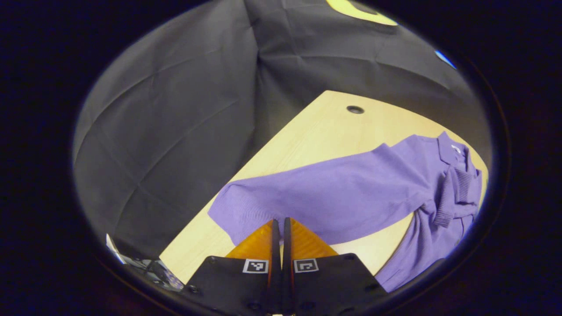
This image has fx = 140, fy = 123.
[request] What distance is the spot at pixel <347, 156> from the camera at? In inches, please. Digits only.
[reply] 9.6
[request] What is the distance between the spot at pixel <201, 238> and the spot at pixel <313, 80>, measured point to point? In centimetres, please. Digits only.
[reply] 76.9
